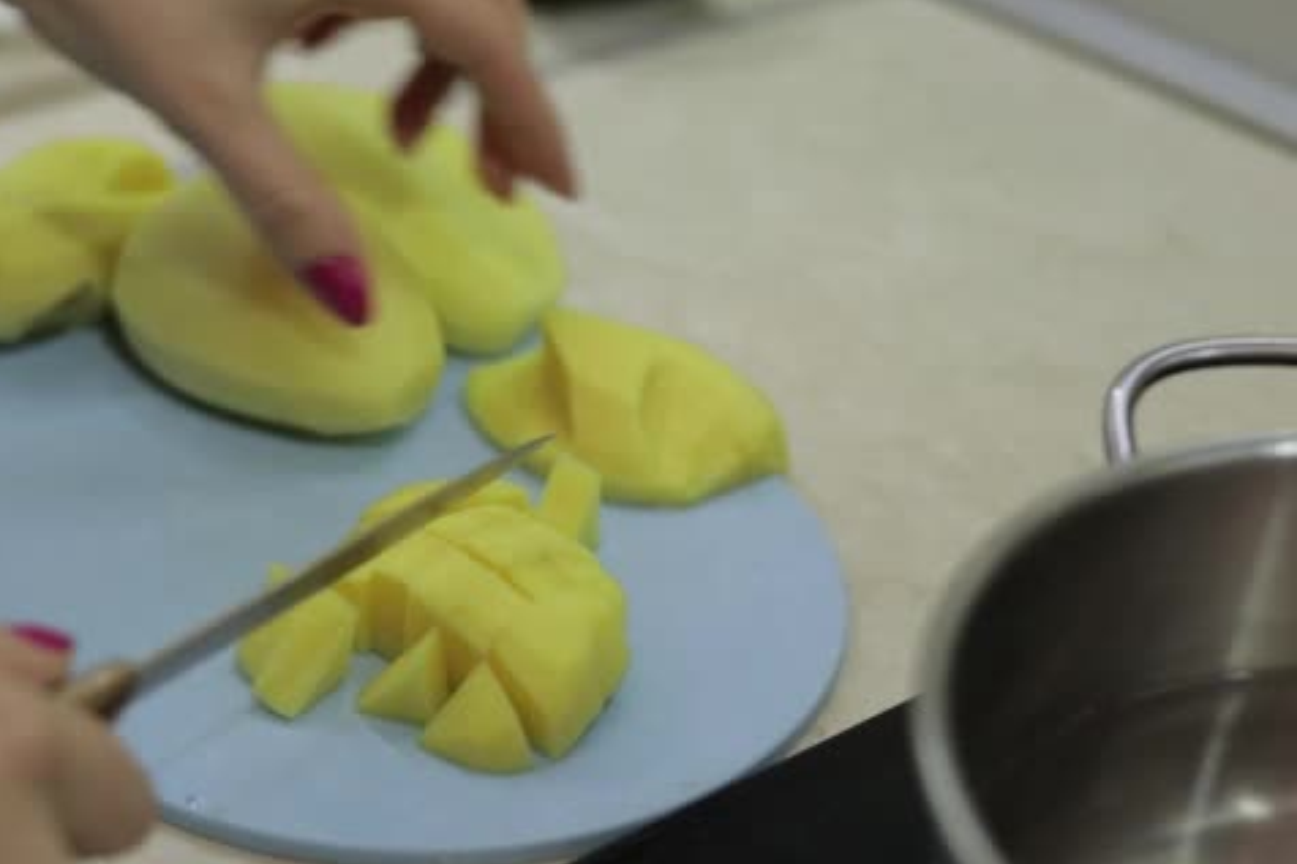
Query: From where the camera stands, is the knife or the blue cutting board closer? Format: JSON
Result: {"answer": "knife"}
